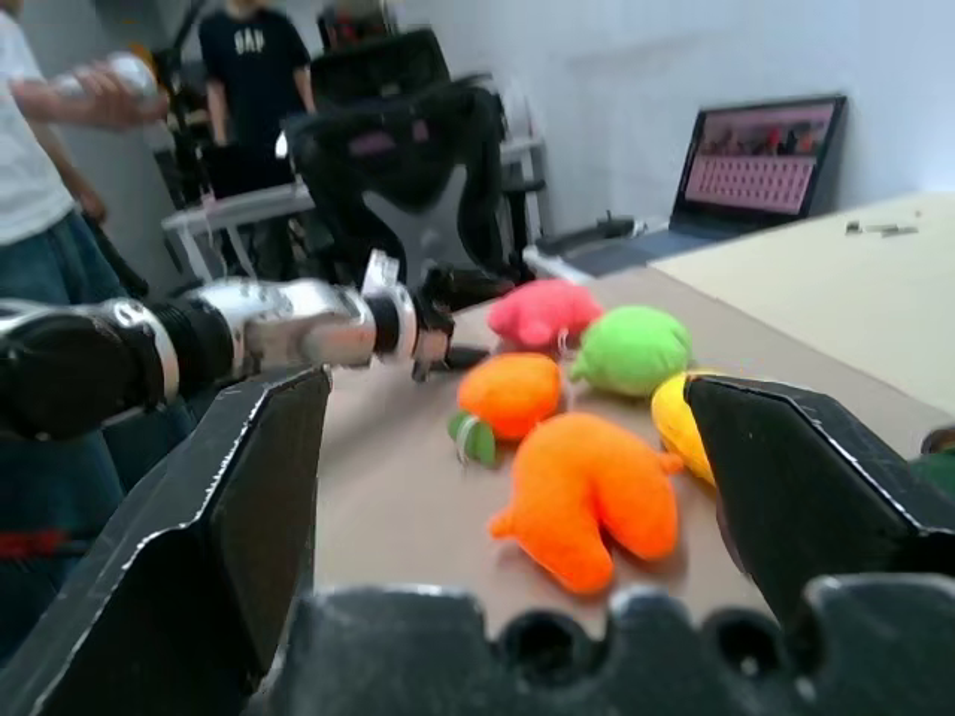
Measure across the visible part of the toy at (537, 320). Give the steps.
True span ~ 8.2 cm
Edge pixels: (514, 344), (574, 284)
Span in the image = sqrt((574 - 514)**2 + (344 - 284)**2) = 85 px
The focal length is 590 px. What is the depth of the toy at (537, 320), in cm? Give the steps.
Depth = focal length * true span / span in the image = 590 * 8.2 / 85 = 56.9 cm
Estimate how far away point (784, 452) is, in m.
0.075
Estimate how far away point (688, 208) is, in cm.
113.6
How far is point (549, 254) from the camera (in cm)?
115.9
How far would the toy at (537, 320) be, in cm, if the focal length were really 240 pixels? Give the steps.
Depth = focal length * true span / span in the image = 240 * 8.2 / 85 = 23.2 cm
